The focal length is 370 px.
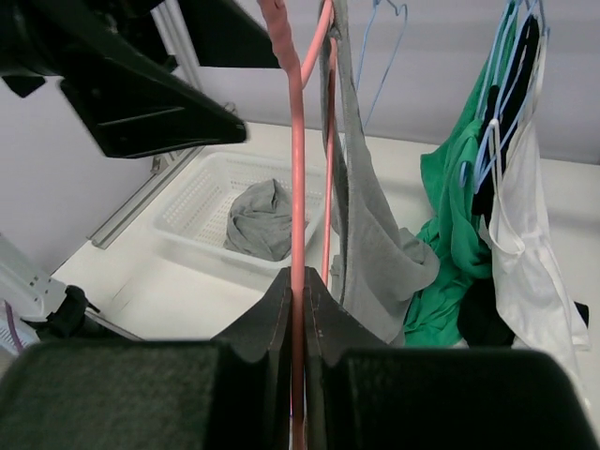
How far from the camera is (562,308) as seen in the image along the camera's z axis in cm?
51.9

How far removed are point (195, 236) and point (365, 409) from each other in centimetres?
84.6

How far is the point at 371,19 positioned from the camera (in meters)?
0.79

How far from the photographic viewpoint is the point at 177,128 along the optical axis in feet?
0.70

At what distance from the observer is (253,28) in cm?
26.4

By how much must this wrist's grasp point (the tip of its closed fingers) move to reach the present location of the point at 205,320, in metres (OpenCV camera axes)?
(-0.178, 0.153, 0.539)

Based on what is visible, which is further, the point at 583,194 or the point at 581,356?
the point at 583,194

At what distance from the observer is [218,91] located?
1172mm

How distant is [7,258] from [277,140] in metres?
0.72

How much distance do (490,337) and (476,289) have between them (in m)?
0.08

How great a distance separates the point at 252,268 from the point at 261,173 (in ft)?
0.75

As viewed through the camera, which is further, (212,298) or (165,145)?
(212,298)

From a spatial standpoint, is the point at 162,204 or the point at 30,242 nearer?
the point at 162,204

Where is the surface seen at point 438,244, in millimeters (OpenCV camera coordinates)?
(233, 24, 619)

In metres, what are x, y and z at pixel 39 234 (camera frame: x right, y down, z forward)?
(-0.624, 0.012, 0.864)

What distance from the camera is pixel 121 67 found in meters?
0.19

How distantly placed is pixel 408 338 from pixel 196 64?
103.0cm

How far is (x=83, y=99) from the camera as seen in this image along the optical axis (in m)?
0.20

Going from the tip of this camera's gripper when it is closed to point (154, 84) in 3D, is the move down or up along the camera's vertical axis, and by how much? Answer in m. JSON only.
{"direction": "up", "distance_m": 0.095}

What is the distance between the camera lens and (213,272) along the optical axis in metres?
0.76

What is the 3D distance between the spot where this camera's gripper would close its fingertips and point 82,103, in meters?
0.16

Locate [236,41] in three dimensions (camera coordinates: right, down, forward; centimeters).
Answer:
(-4.8, -14.1, 27.3)

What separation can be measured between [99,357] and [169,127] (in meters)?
0.20

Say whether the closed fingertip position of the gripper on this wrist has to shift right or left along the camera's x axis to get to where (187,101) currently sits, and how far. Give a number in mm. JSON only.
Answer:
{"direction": "left", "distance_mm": 62}

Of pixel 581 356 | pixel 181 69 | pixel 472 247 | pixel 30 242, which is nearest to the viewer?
pixel 472 247

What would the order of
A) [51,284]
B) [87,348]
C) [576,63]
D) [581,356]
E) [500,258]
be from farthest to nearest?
1. [576,63]
2. [51,284]
3. [581,356]
4. [500,258]
5. [87,348]

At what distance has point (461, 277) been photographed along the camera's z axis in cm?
60.7
